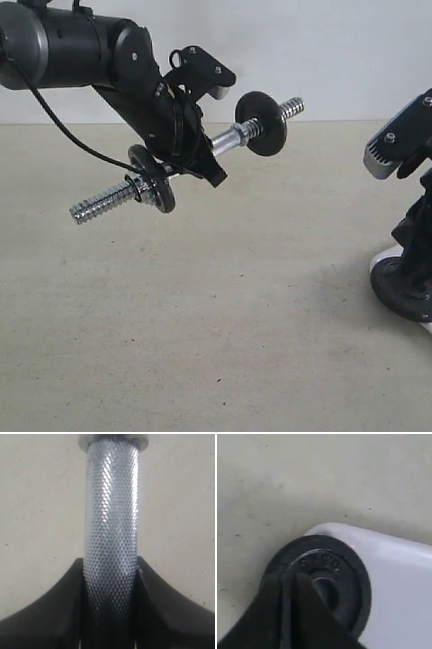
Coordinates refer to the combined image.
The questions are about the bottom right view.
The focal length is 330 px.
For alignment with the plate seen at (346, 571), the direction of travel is right.
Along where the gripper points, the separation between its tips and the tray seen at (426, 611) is one hundred thirty-seven millimetres.
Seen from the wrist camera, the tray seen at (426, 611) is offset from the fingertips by one hundred twenty millimetres to the right.
